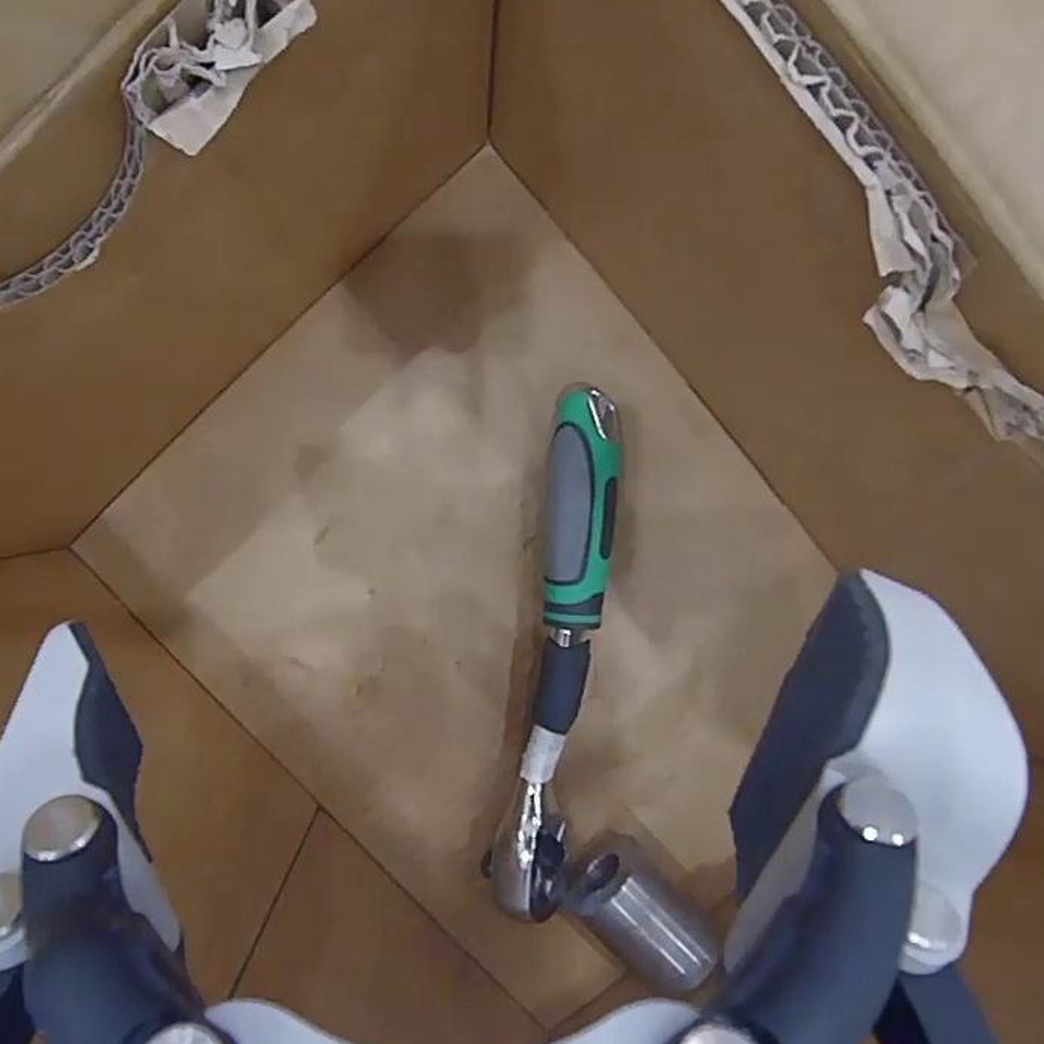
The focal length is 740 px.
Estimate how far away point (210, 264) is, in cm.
18.8
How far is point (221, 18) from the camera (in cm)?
12.0
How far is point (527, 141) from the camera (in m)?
0.232
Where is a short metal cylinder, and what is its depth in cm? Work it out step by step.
Location: (623, 901)
Edges: (611, 952), (674, 889)
Span in pixels = √((674 - 611)² + (952 - 889)²) = 89 px
Real span ≈ 3.3 cm
Depth = focal length · real span / span in pixels = 740 · 3.3 / 89 = 27.4 cm
